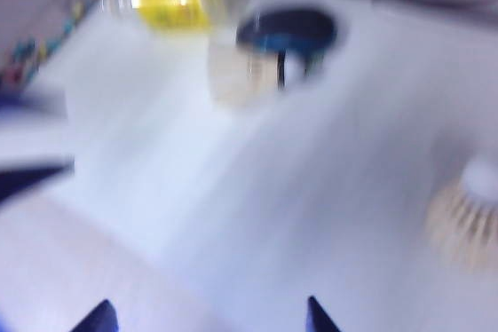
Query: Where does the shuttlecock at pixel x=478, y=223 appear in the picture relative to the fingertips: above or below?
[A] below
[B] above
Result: [B]
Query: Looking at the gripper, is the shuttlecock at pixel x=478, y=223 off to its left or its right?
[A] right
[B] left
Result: [A]
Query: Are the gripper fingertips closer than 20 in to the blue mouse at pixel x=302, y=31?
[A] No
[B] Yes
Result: [B]
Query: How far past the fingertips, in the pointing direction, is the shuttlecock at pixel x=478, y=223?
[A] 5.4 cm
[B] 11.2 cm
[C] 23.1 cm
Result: [B]
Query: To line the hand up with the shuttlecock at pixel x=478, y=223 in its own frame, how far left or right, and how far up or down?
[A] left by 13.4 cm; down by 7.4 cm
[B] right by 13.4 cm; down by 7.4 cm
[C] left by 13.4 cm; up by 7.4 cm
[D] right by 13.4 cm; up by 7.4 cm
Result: [B]
